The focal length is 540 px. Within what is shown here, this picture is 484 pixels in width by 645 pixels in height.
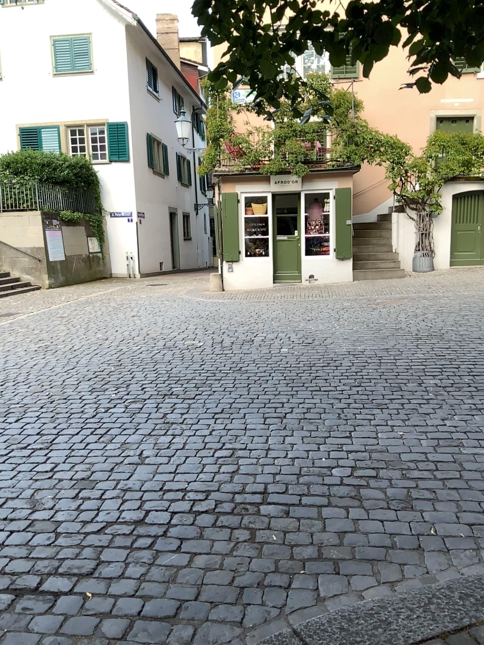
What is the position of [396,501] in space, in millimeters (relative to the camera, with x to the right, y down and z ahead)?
(881, 1044, 3090)

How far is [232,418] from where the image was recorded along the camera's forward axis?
4512 mm

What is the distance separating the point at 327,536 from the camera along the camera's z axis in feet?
9.08

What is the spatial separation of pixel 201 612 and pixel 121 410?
108 inches

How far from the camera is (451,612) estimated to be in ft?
6.73

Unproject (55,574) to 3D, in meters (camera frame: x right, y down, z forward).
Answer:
(-0.89, 1.21, 2.55)

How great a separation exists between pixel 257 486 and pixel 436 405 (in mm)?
1982

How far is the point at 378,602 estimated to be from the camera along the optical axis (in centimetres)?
214

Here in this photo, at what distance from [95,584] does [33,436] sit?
211 cm

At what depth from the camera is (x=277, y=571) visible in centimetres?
249

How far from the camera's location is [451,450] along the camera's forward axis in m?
3.69

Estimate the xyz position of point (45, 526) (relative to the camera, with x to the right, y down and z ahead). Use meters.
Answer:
(-1.10, 1.14, 2.97)

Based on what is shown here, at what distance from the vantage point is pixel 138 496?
10.7 ft

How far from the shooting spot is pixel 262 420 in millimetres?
4426

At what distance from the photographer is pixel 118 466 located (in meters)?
3.69

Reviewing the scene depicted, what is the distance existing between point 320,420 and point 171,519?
1.75 m
